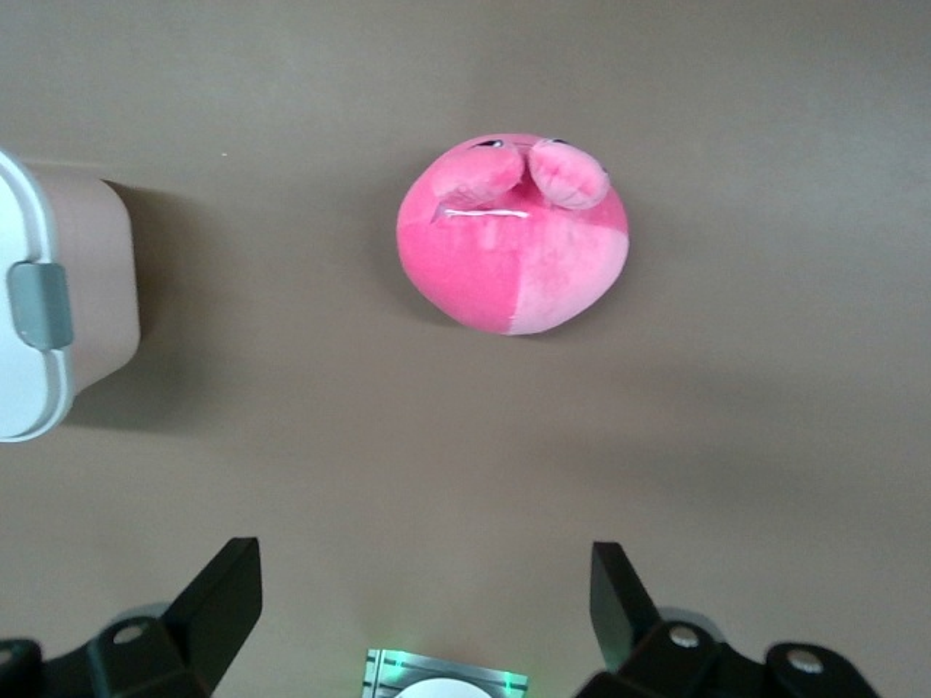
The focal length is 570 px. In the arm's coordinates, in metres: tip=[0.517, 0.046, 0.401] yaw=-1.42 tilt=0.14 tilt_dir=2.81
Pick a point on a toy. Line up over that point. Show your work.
Toy: at (512, 226)
Where the gripper would land: (476, 333)
Error right in the picture ≈ 0.030 m
Error up in the picture ≈ 0.089 m
Picture right, in the arm's axes = (cos(yaw), sin(yaw)) = (cos(-1.42), sin(-1.42)) = (0.150, -0.989)
Picture up, in the arm's axes = (-sin(yaw), cos(yaw)) = (0.989, 0.150)
Move = error right × picture right + error up × picture up = 0.030 × (0.150, -0.989) + 0.089 × (0.989, 0.150) = (0.093, -0.016) m
Goal = tip + move = (0.517, 0.046) + (0.093, -0.016) = (0.610, 0.030) m
Distance to move = √(0.093² + (-0.016)²) = 0.094 m
Lined up to begin with (within 0.02 m)? 0.094 ≥ 0.02, so no
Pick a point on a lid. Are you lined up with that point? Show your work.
Lid: at (37, 393)
Where the gripper would land: (476, 333)
Error right in the picture ≈ -0.338 m
Error up in the picture ≈ -0.033 m
Picture right, in the arm's axes = (cos(yaw), sin(yaw)) = (cos(-1.42), sin(-1.42)) = (0.150, -0.989)
Picture up, in the arm's axes = (-sin(yaw), cos(yaw)) = (0.989, 0.150)
Move = error right × picture right + error up × picture up = -0.338 × (0.150, -0.989) + (-0.033) × (0.989, 0.150) = (-0.083, 0.329) m
Goal = tip + move = (0.517, 0.046) + (-0.083, 0.329) = (0.434, 0.375) m
Distance to move = √((-0.083)² + 0.329²) = 0.339 m
Lined up (within 0.02 m)? 0.339 ≥ 0.02, so no
